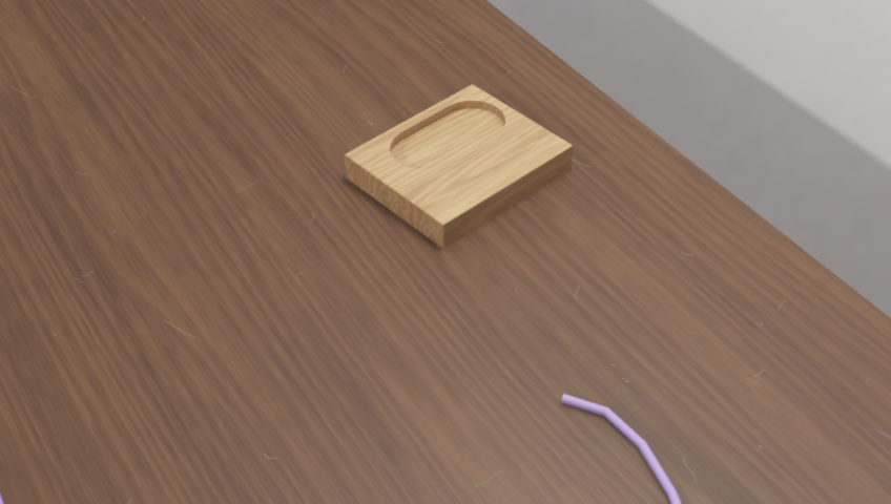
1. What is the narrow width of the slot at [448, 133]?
36 mm.
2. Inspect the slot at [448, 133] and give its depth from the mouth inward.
5 mm.
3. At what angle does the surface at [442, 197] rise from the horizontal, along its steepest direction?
0 deg.
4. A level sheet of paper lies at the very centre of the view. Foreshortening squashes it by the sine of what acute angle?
43 deg.
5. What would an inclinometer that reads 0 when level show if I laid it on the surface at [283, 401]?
0 deg.
